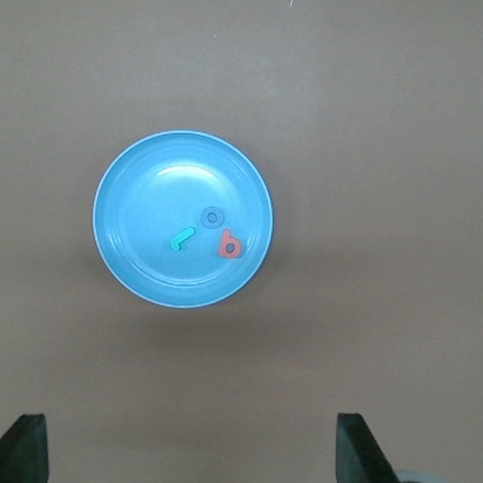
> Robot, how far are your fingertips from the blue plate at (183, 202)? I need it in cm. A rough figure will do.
About 41cm.
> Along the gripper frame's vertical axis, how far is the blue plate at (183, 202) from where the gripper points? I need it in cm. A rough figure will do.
Up 7cm.
